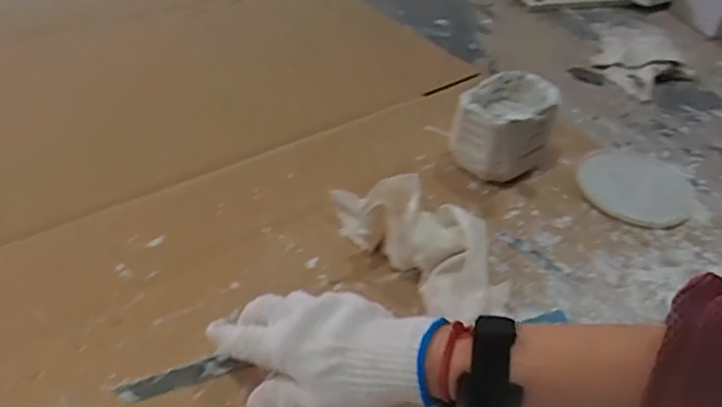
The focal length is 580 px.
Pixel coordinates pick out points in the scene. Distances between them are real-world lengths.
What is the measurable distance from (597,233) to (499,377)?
1.088ft

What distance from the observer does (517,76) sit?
2.144 feet

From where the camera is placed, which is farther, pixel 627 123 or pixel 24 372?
pixel 627 123

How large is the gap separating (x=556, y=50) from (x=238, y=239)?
709mm

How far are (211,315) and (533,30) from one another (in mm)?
776

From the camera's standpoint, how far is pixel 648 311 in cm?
51.4

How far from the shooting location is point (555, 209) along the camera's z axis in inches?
24.08

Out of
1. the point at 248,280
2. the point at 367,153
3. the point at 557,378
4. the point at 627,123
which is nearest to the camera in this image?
the point at 557,378

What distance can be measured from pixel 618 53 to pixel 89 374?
0.836m

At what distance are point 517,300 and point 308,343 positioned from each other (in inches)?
8.84

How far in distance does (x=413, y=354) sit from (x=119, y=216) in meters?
0.333

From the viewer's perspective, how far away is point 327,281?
0.507 meters

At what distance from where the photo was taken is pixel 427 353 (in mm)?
332

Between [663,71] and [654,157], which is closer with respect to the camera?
[654,157]

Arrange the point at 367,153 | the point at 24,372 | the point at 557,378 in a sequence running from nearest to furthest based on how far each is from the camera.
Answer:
the point at 557,378 → the point at 24,372 → the point at 367,153

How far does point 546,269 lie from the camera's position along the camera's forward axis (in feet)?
1.783

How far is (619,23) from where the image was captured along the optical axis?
101.6cm

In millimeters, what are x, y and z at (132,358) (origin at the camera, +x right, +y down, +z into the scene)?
(-170, 115, 436)

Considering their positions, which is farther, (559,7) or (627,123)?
(559,7)

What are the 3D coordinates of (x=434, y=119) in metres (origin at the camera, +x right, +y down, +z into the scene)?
(0.090, -0.104, 0.719)

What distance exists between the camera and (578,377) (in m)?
0.299

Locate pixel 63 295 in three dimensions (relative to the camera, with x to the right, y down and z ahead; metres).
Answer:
(-0.241, 0.075, 0.474)

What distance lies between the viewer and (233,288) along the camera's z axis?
1.624 feet
